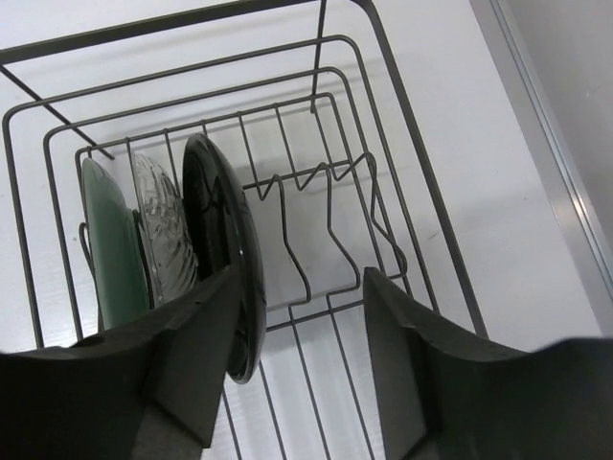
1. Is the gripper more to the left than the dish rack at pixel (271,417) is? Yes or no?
no
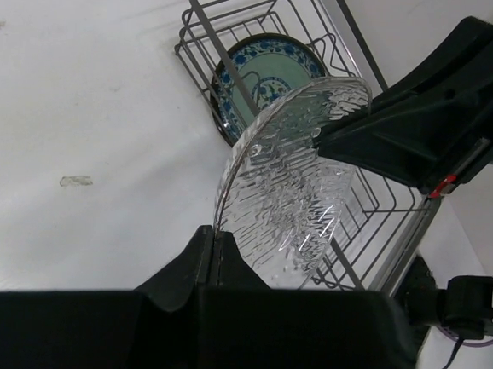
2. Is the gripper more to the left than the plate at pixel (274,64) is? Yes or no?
yes
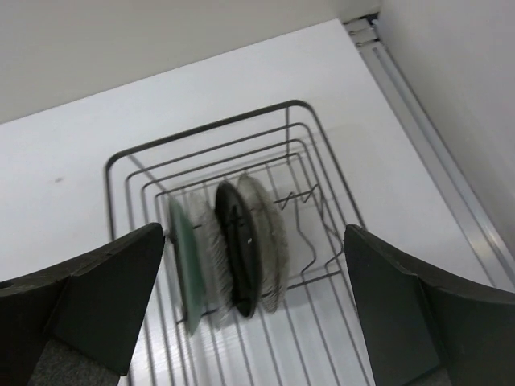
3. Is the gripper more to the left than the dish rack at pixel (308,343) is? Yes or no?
yes
